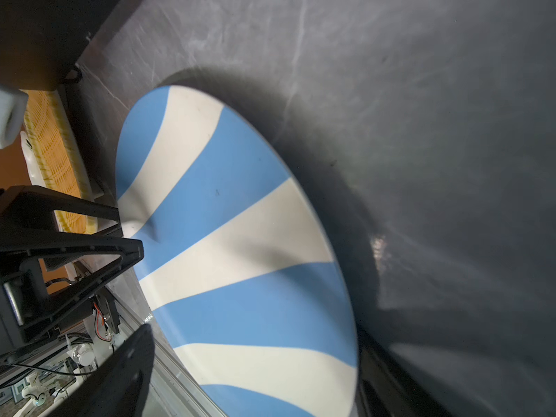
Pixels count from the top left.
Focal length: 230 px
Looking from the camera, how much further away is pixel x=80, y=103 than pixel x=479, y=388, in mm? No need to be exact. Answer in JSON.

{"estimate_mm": 129}

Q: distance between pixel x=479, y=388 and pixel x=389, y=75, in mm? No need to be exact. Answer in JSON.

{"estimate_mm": 94}

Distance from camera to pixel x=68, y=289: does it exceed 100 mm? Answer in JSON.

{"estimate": true}

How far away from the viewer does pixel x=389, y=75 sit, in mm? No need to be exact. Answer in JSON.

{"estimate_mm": 71}

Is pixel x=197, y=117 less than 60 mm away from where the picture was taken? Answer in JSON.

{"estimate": false}

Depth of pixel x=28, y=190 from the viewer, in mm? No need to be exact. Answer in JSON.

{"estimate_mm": 153}

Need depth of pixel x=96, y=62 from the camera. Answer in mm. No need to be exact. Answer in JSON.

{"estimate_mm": 168}

